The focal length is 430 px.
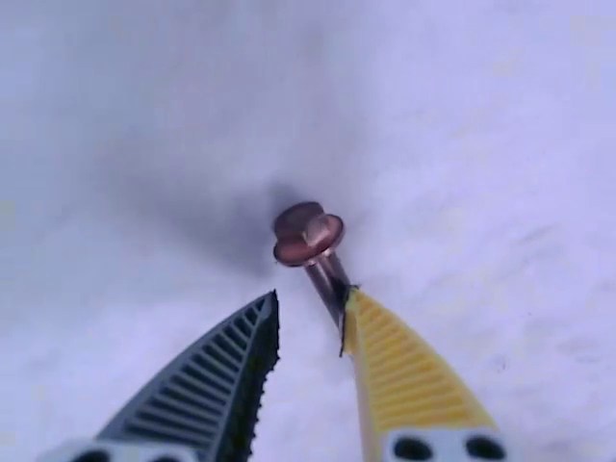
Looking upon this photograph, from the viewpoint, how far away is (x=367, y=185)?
14.2 centimetres

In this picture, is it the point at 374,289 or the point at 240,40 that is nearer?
the point at 240,40

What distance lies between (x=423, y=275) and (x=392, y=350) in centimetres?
5.9

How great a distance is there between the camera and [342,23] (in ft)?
0.41

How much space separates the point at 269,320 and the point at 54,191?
71mm

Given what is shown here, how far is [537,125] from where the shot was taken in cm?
14.8

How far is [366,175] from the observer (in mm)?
141

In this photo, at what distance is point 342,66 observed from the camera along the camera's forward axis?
129 millimetres

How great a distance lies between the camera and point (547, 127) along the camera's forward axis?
0.15m

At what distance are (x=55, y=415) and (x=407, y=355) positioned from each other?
0.12 meters

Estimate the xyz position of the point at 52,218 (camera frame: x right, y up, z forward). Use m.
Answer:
(-0.074, 0.004, 0.126)

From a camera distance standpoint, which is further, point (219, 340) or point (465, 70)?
point (465, 70)

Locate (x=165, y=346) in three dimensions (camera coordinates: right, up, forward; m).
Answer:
(-0.048, -0.038, 0.144)

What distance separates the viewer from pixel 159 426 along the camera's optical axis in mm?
82

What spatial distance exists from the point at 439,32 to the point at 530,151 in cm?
5.2

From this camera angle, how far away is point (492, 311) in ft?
0.55

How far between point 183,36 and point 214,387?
0.09m

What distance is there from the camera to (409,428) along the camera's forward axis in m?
0.08

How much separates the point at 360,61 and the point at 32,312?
12.4 centimetres

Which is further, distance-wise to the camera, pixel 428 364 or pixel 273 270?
pixel 273 270

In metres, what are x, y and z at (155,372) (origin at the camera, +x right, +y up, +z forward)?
(-0.052, -0.047, 0.146)
